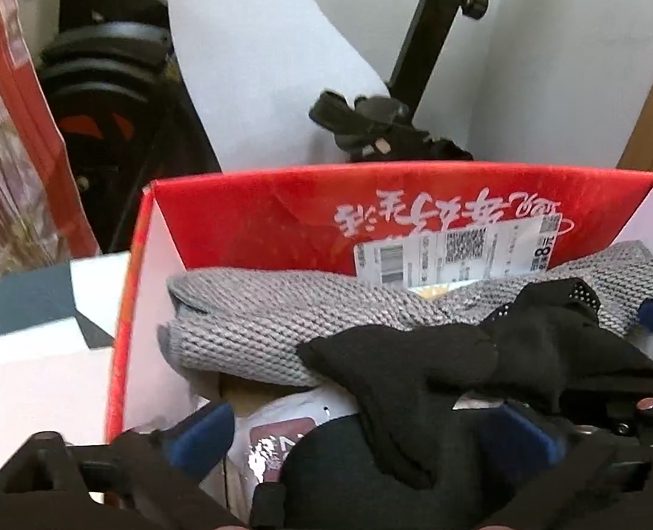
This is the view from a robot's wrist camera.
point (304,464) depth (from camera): 16.3 cm.
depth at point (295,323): 20.3 cm.
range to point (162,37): 61.9 cm.
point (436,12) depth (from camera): 65.4 cm.
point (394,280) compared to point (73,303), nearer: Point (394,280).
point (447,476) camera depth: 15.2 cm.
